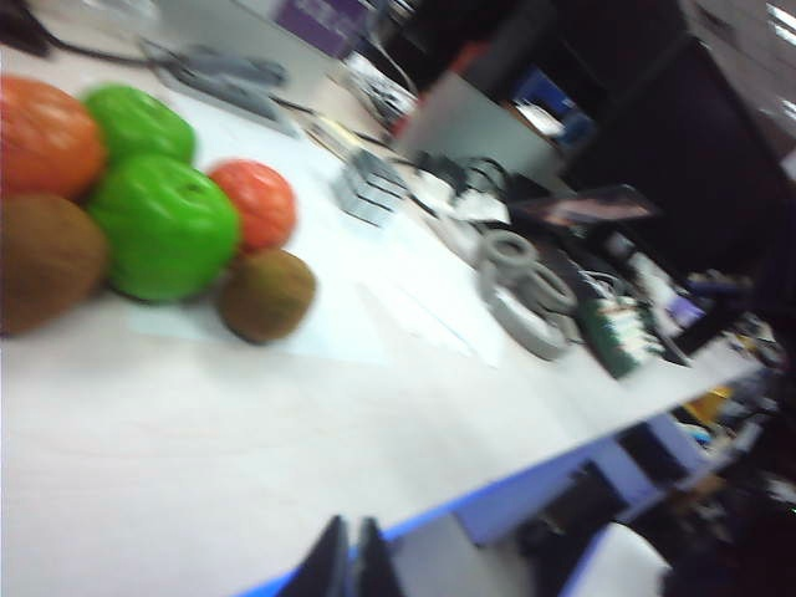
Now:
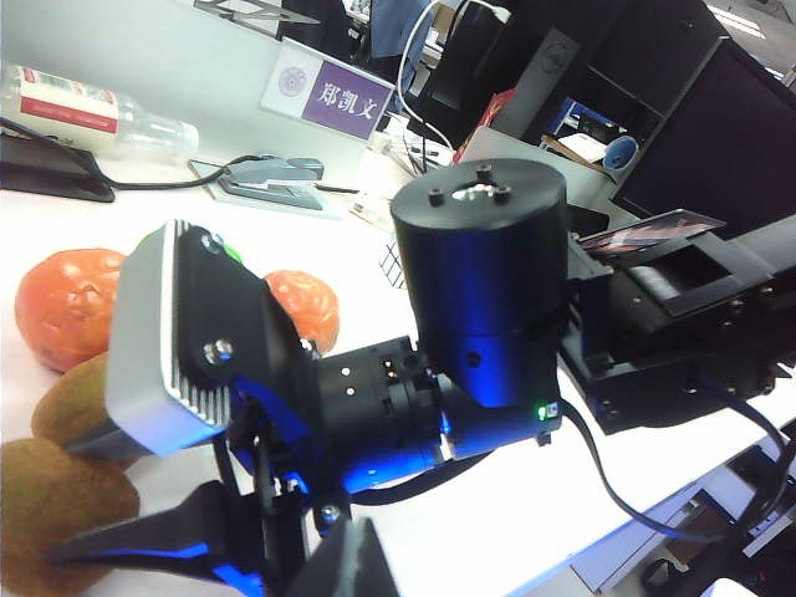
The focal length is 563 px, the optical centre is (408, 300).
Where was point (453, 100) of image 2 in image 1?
[426, 43]
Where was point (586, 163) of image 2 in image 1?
[540, 134]
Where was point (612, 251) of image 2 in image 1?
[553, 224]
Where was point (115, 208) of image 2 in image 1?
[51, 64]
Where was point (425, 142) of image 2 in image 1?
[388, 84]
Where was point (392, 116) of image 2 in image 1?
[357, 47]
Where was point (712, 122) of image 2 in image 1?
[663, 116]
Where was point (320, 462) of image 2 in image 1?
moved
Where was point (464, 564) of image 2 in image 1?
[392, 480]
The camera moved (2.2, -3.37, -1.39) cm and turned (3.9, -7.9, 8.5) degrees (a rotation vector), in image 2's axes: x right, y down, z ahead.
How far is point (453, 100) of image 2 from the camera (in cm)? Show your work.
Match in image 1: (426, 43)
Lens distortion: small
Corrected for the turn = (426, 43) rotated by (-3.9, 7.9, -8.5) degrees = (468, 80)
Shift in y = 80 - 100 = -20 px
Pixels from centre = 80 - 300 = -220 px
Depth = (focal length * move down - pixels from centre * move ahead) / shift = (563 * (-3.37) - (-220) * (-1.39)) / (-20) = (-1897.31 - 305.8) / (-20) = -2203.11 / (-20) = 110.2 cm
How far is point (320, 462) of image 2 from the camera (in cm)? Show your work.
Match in image 1: it moved, so can't triangulate
Depth by eye ~ 20.2 cm
